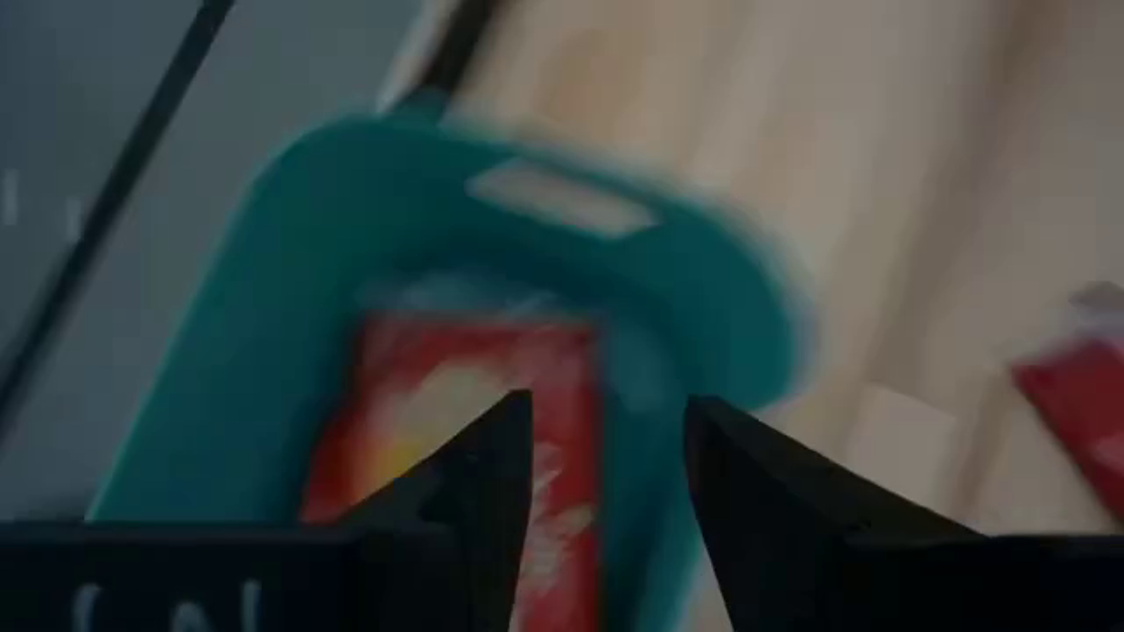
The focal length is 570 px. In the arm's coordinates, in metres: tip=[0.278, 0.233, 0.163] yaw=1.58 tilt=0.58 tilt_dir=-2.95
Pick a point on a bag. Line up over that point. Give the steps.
Bag: at (413, 413)
Where the gripper would land: (631, 438)
Offset right in the image ≈ -0.086 m
Offset up in the image ≈ 0.009 m
Image right, in the arm's axes = (cos(yaw), sin(yaw)) = (cos(1.58), sin(1.58)) = (-0.009, 1.000)
Image up, in the arm's axes = (-sin(yaw), cos(yaw)) = (-1.000, -0.009)
Move = offset right × image right + offset up × image up = -0.086 × (-0.009, 1.000) + 0.009 × (-1.000, -0.009) = (-0.008, -0.086) m
New position = tip + move = (0.278, 0.233) + (-0.008, -0.086) = (0.270, 0.147) m
Distance to move = √((-0.008)² + (-0.086)²) = 0.086 m
Lined up before the move (within 0.02 m)? 0.086 ≥ 0.02, so no
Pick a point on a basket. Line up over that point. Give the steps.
Basket: at (264, 334)
Where the gripper would land: (631, 438)
Offset right in the image ≈ -0.127 m
Offset up in the image ≈ 0.034 m
Image right, in the arm's axes = (cos(yaw), sin(yaw)) = (cos(1.58), sin(1.58)) = (-0.009, 1.000)
Image up, in the arm's axes = (-sin(yaw), cos(yaw)) = (-1.000, -0.009)
Move = offset right × image right + offset up × image up = -0.127 × (-0.009, 1.000) + 0.034 × (-1.000, -0.009) = (-0.033, -0.127) m
New position = tip + move = (0.278, 0.233) + (-0.033, -0.127) = (0.245, 0.106) m
Distance to move = √((-0.033)² + (-0.127)²) = 0.131 m
Lined up before the move (within 0.02 m)? 0.131 ≥ 0.02, so no
